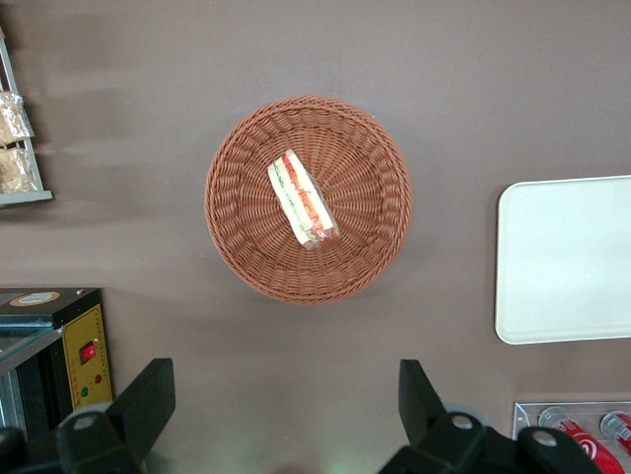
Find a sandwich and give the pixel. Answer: (303,201)
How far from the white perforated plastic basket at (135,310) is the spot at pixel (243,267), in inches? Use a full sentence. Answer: No white perforated plastic basket in view, so I can't say.
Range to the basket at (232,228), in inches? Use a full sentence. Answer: In this image, the depth of the basket at (232,228) is roughly 22.6 in.
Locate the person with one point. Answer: The camera can't see the person from here.
